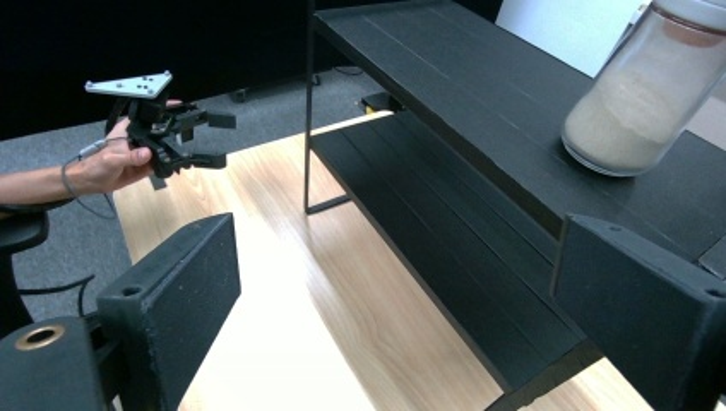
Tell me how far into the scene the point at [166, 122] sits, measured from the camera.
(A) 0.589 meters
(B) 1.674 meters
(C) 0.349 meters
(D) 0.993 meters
A

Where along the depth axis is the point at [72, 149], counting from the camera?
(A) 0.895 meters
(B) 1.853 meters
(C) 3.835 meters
B

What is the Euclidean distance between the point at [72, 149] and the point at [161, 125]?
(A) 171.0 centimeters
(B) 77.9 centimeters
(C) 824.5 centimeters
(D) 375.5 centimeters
A

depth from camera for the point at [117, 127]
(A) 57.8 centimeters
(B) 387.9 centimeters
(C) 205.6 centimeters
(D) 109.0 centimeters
A

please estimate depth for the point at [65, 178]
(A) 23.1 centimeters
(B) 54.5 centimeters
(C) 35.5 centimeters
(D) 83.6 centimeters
B

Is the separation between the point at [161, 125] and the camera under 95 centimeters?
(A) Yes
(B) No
A

